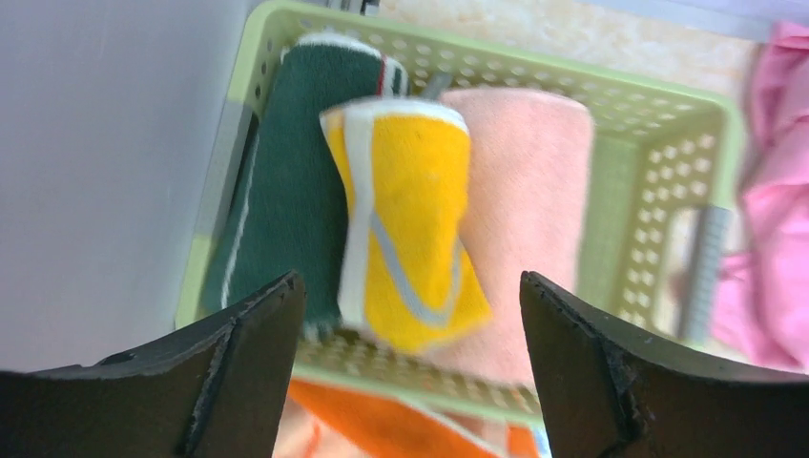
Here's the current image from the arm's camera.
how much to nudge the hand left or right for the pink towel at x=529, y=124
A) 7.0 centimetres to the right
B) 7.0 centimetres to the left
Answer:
A
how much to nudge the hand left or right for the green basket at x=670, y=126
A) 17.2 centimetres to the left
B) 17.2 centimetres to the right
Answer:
B
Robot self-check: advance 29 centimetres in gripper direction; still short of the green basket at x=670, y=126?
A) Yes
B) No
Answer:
B
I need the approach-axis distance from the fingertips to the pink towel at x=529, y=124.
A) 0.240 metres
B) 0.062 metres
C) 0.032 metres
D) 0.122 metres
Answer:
D
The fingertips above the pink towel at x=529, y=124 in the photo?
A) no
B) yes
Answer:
A
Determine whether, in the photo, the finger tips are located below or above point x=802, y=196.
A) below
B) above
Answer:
A
